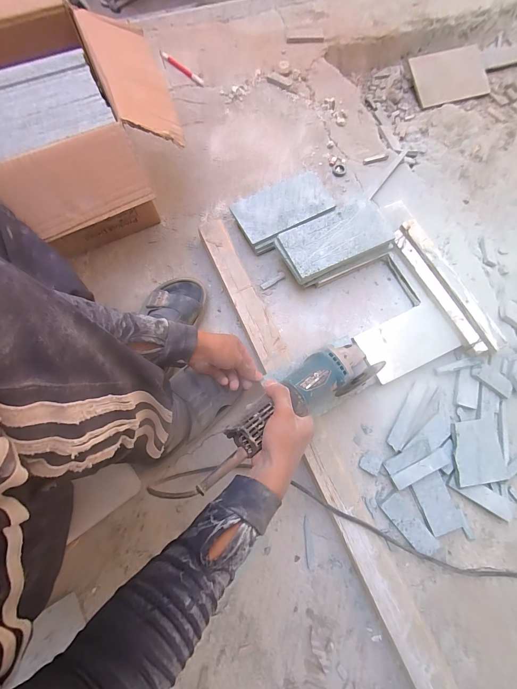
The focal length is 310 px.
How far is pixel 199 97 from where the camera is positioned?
0.761 metres

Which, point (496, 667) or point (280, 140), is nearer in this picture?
point (496, 667)

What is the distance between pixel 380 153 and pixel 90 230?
0.667m

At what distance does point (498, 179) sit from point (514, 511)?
0.781 m

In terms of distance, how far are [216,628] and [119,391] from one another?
1.517ft

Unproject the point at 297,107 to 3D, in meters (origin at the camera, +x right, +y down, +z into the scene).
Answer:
(0.097, -0.594, 0.764)

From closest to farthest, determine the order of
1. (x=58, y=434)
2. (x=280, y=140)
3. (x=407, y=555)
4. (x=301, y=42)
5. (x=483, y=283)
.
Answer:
(x=58, y=434)
(x=407, y=555)
(x=483, y=283)
(x=280, y=140)
(x=301, y=42)

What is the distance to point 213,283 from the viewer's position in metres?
0.611

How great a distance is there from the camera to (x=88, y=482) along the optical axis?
43.3cm

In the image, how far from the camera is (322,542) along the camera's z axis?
1.618 feet

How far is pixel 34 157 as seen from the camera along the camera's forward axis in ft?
1.376

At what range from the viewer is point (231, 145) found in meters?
0.718

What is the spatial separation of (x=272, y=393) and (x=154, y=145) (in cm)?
65.1

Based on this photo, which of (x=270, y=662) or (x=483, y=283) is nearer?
(x=270, y=662)

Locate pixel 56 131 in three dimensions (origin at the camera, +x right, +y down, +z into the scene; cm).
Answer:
(-29.0, -30.6, 43.9)

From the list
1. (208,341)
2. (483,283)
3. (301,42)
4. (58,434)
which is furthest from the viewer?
(301,42)

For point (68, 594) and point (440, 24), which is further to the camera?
point (440, 24)

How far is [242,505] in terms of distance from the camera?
313mm

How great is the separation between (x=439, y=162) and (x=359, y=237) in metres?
0.458

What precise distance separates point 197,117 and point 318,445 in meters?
0.797

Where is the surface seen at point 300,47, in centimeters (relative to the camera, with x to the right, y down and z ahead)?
(11.3, -80.9, 82.9)

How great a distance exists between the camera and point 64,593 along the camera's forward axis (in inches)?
18.12

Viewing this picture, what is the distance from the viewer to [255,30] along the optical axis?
2.766 ft
